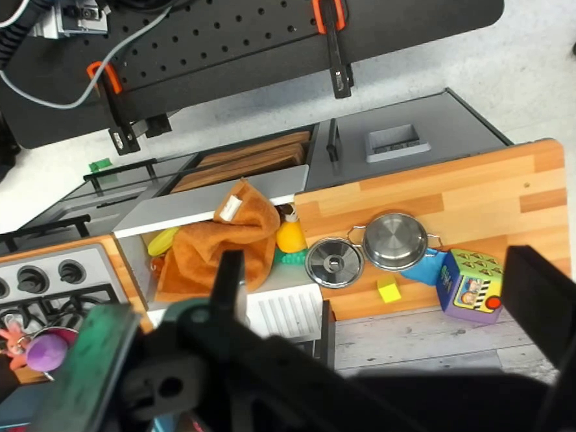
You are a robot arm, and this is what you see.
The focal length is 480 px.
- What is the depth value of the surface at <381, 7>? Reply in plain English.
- It's 19.6 inches away.
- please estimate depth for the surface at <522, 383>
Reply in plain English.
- Maybe 3.4 inches.
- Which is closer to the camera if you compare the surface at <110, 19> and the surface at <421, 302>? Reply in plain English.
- The surface at <110, 19> is in front.
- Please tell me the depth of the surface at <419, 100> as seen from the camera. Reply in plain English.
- 44.6 inches or so.
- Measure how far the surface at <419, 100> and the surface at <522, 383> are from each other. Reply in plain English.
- Approximately 44.2 inches.
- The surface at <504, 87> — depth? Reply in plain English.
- I'd estimate 47.0 inches.
